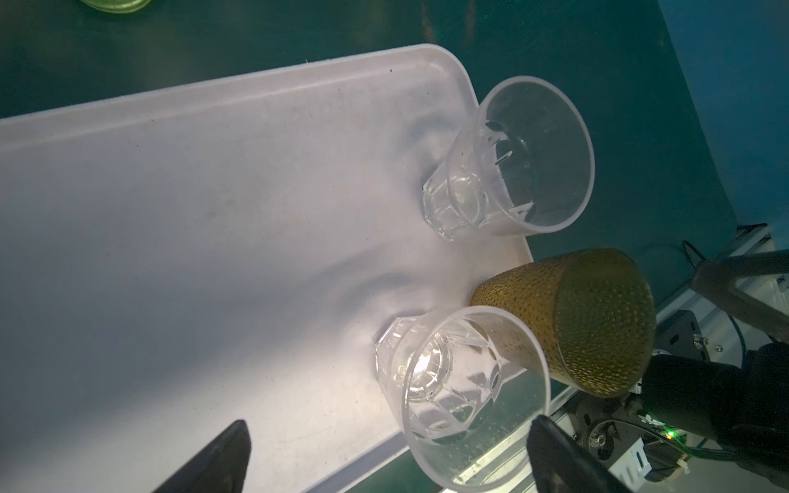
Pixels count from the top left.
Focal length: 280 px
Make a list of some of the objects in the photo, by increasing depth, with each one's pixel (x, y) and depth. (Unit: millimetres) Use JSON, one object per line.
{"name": "white tray", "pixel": [178, 265], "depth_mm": 176}
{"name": "amber textured cup", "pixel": [520, 278], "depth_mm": 185}

